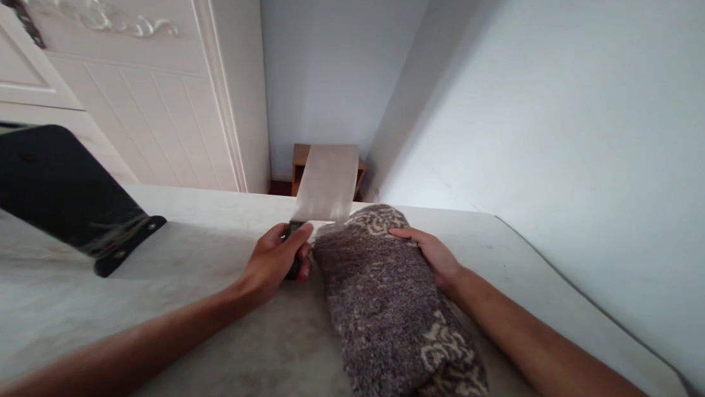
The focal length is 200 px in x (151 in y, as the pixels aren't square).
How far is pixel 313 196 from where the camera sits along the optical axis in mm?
294

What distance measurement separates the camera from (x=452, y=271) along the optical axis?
0.881ft

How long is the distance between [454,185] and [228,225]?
69.3 cm

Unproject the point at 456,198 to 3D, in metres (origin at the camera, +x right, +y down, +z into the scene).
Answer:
(0.351, -0.002, 0.712)

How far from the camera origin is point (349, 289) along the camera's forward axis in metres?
0.23

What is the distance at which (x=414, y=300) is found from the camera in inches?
8.75

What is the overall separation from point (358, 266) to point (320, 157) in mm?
223

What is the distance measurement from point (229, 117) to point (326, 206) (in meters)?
0.71

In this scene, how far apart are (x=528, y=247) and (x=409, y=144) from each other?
729mm

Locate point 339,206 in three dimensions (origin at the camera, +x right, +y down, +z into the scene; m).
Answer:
(-0.019, 0.015, 0.280)

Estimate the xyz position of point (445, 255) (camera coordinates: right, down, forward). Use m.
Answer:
(0.121, 0.100, 0.275)

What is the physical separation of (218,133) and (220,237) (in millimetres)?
666

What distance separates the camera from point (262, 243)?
0.24 metres

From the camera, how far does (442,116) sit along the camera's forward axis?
0.77 meters

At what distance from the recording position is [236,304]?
7.66 inches

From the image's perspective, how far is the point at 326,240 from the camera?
0.29 m

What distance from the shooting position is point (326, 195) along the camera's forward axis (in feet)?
0.96

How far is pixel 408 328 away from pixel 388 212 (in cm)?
18.7
